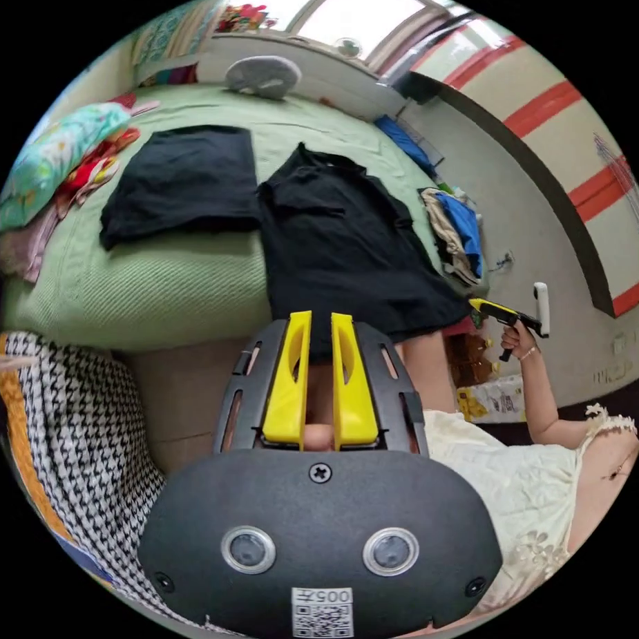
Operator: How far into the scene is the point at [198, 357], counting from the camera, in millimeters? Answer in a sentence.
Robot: The point at [198, 357] appears at a camera distance of 635 mm.
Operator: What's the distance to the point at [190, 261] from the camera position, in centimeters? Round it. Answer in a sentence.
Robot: The camera sees the point at [190, 261] at a depth of 28 cm.
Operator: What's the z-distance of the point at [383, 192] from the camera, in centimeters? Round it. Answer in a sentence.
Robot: The point at [383, 192] is at a depth of 52 cm.
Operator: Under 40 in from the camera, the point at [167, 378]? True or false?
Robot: True
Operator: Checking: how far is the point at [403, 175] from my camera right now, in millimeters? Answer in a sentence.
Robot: The depth of the point at [403, 175] is 778 mm.
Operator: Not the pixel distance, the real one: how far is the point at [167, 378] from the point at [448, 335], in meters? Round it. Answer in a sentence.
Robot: The point at [167, 378] and the point at [448, 335] are 1.69 m apart.
